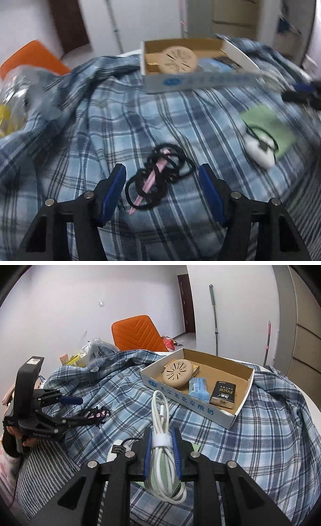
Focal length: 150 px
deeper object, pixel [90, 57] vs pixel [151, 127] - Pixel [90, 57].
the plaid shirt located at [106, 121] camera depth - 21.5 cm.
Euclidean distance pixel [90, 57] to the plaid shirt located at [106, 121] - 283.4 cm.
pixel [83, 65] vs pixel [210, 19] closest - Pixel [83, 65].
